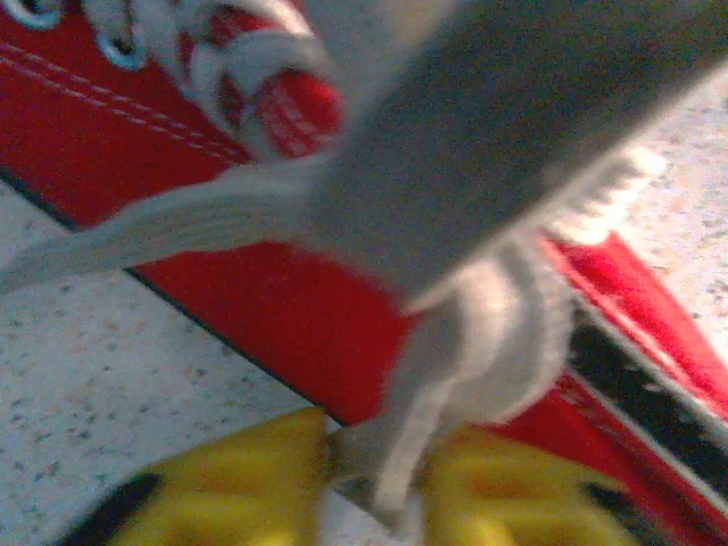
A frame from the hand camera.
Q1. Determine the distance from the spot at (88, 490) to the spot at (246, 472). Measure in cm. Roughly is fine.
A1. 7 cm.

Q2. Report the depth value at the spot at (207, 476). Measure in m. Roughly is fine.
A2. 0.07 m.

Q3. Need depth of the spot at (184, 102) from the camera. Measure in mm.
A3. 78 mm.

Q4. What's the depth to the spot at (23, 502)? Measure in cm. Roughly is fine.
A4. 11 cm.

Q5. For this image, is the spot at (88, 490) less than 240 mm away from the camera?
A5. Yep.

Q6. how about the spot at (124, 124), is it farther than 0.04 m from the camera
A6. Yep.

